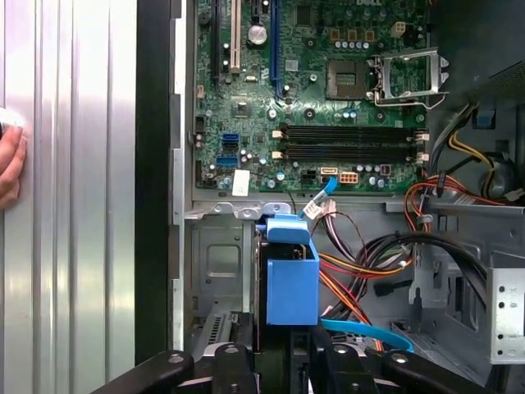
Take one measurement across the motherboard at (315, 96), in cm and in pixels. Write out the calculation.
Actual size ~ 21.6 cm
Edge pixels: (195, 96), (408, 96)
Size in pixels = 408 - 195 = 213 px
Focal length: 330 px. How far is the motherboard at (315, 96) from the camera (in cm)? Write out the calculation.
Distance = focal length * actual size / size in pixels = 330 * 21.6 / 213 = 33.5 cm
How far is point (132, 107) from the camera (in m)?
0.35
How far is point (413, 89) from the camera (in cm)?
34.0
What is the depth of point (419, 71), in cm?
34.0
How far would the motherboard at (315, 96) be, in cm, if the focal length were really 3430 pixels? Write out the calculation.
Distance = focal length * actual size / size in pixels = 3430 * 21.6 / 213 = 347.8 cm
